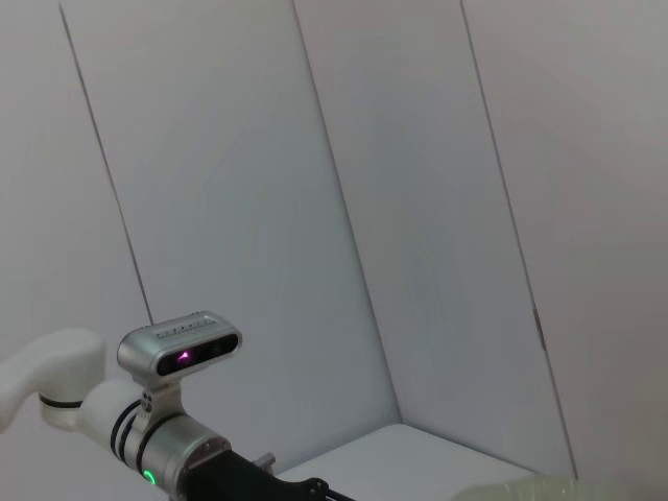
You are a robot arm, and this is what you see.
**Looking at this photo, what's the depth of pixel column 430, row 304?**
88.5 centimetres

**What depth does the camera see pixel column 225, row 374 at?**
95.4 centimetres

**If you measured straight from pixel column 588, row 327 to pixel column 594, row 237 with a ruler, what would you get?**
9.7 centimetres

